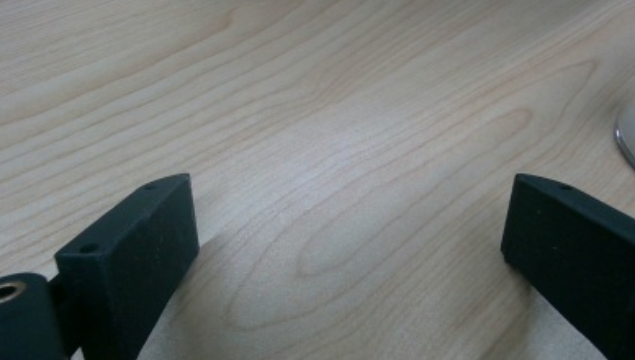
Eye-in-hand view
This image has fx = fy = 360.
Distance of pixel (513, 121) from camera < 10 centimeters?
Nope
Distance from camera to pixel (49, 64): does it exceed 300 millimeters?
Nope
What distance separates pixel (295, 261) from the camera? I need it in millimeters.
127 millimeters
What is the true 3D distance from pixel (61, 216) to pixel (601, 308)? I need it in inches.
6.5 inches
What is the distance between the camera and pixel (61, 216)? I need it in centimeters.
13.1 centimeters
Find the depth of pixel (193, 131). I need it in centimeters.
15.5 centimeters
